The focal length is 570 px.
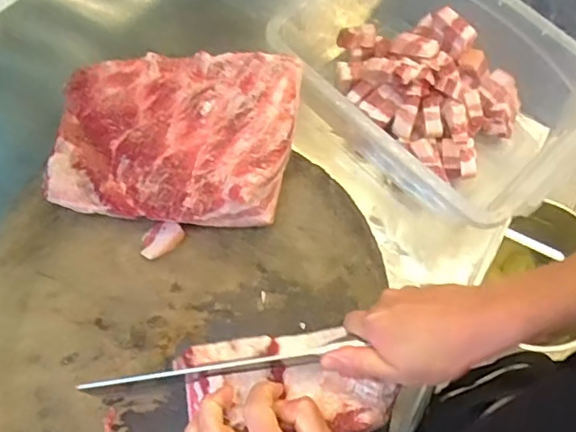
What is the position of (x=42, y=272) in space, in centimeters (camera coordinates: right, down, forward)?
(-23.9, 5.4, 55.6)

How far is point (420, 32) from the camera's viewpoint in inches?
26.63

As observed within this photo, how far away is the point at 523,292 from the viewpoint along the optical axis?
1.277 feet

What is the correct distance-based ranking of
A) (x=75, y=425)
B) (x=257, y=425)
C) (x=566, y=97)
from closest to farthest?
(x=257, y=425), (x=75, y=425), (x=566, y=97)

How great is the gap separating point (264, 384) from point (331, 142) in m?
0.333

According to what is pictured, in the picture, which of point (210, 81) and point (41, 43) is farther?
point (41, 43)

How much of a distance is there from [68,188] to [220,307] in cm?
18.3

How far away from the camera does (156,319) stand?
0.538 meters

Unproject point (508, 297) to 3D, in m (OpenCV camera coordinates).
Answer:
(0.151, 0.056, 0.392)

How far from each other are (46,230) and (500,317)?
1.404 ft

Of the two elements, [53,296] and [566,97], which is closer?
[53,296]

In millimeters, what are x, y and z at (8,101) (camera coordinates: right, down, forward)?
(-348, -143, 713)

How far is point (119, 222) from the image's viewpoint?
1.856ft

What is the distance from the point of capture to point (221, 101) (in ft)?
1.781

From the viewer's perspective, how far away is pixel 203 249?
561 mm

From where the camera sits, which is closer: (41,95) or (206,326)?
(206,326)

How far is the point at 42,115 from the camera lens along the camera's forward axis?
0.700m

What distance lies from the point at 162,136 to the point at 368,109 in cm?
24.9

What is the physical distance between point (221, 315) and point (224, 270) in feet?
0.143

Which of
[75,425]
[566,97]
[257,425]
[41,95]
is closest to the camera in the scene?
[257,425]

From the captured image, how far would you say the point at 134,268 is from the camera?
553 millimetres

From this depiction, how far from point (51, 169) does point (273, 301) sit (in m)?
0.245

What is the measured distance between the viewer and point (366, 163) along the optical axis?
679mm
